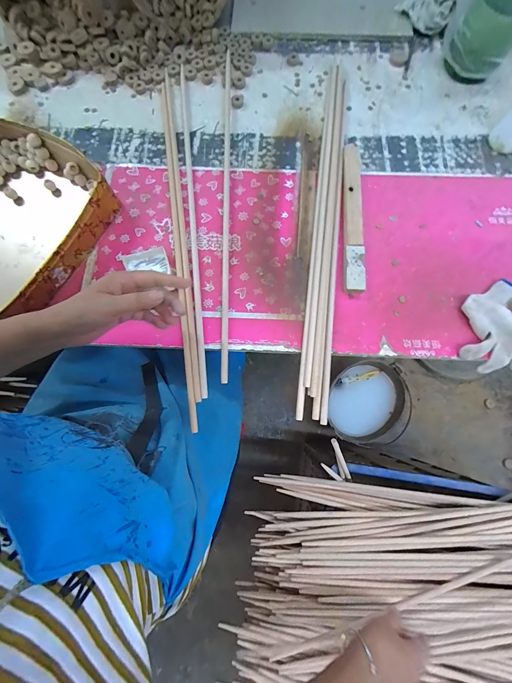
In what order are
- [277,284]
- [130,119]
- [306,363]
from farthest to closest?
1. [130,119]
2. [277,284]
3. [306,363]

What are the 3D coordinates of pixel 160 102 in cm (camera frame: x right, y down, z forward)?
(-19.7, -49.2, 54.7)

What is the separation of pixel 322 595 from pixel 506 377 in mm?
1069

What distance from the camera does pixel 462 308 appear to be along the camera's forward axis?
0.433 meters

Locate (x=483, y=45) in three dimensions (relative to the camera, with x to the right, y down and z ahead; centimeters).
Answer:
(41.3, -53.8, 48.4)

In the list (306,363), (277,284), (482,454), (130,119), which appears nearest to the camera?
(306,363)

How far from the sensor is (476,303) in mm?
425

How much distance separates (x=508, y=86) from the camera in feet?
1.707

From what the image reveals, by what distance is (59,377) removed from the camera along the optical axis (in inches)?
19.59

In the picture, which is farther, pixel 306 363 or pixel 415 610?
pixel 415 610

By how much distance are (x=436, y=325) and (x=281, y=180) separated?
374 millimetres

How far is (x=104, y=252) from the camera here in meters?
0.471

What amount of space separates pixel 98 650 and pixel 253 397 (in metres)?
0.886

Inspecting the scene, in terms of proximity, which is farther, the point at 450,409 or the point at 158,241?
the point at 450,409

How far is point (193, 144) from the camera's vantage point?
51.8cm

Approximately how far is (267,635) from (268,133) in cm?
97.8

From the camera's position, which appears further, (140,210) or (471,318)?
(140,210)

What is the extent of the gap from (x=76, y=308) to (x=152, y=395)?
20.3 centimetres

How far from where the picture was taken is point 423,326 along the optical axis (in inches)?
17.11

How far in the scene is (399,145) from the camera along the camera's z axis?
51.6cm

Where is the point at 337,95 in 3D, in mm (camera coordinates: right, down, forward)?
(163, -492, 532)

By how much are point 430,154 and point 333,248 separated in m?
0.286

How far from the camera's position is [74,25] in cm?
59.4
